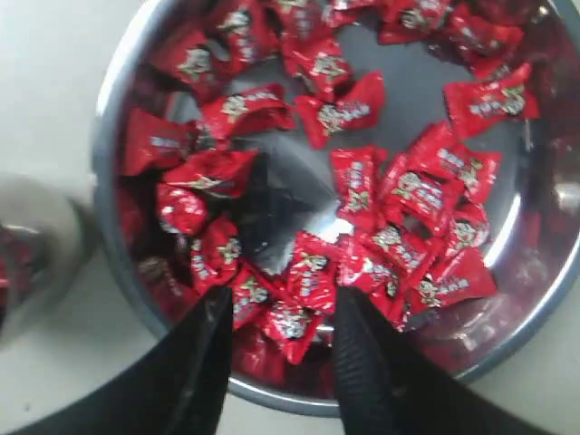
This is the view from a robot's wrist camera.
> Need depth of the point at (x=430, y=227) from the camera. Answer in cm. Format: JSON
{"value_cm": 21.9}
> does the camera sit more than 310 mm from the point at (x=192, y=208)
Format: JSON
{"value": false}
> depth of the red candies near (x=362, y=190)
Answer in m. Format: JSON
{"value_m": 0.216}
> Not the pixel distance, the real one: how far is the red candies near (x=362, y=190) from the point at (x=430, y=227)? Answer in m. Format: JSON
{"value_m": 0.038}
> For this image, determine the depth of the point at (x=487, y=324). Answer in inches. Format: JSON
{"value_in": 9.0}
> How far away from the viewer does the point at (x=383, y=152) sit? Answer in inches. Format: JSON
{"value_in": 8.8}
